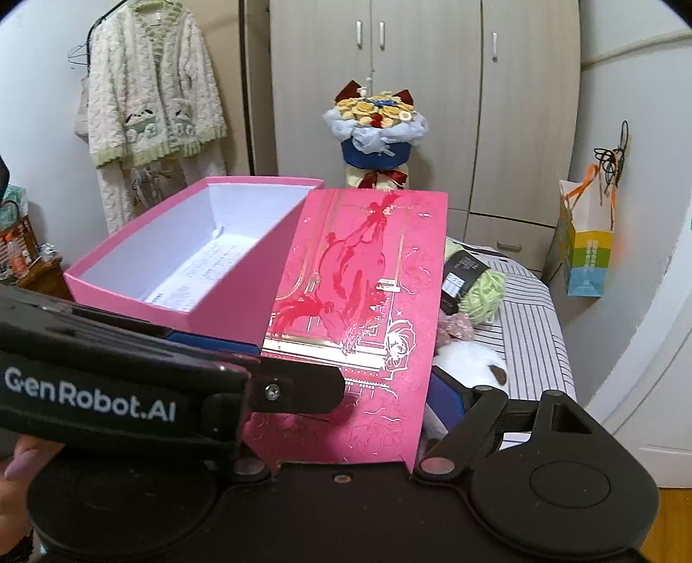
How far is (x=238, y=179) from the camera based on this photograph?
0.440 meters

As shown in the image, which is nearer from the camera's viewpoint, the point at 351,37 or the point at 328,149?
the point at 351,37

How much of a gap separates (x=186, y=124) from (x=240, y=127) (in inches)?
9.56

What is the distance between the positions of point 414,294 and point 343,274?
37 mm

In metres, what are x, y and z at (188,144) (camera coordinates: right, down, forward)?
(-0.576, -0.585, 1.010)

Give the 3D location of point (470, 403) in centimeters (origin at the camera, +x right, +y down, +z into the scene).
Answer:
(4.3, 3.4, 9.8)

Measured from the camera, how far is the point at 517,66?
0.688m

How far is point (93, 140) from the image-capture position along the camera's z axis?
0.699 metres

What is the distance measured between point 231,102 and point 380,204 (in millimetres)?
1266

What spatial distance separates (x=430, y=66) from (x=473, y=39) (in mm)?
178

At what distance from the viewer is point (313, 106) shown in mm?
946

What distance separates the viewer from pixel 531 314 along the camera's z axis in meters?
0.371

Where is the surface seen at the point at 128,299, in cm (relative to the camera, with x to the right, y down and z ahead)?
(-16.5, -0.1, 21.0)

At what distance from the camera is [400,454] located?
4.74 inches

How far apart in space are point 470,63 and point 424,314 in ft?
3.316

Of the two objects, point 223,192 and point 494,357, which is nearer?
point 494,357

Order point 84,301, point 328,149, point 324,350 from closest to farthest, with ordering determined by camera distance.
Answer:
point 324,350 → point 84,301 → point 328,149

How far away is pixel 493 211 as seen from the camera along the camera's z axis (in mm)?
1005

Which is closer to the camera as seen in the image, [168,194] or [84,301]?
[84,301]

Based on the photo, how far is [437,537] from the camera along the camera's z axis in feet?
0.126

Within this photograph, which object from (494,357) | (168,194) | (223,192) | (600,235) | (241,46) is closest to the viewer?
(494,357)

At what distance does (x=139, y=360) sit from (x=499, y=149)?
3.643 feet

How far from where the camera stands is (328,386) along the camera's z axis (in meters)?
0.110
